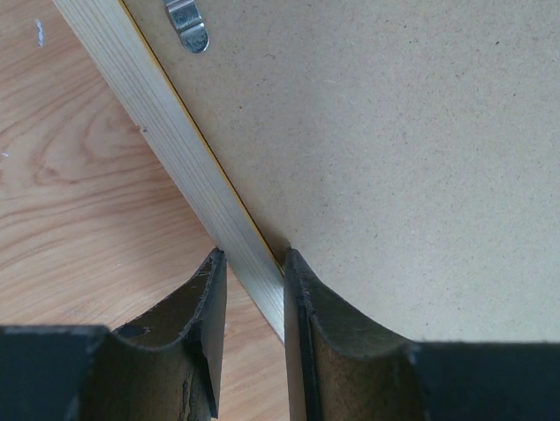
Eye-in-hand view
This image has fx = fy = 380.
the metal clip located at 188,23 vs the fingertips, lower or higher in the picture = higher
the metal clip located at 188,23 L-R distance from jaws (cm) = left by 2.0
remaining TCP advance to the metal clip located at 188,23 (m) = 0.034
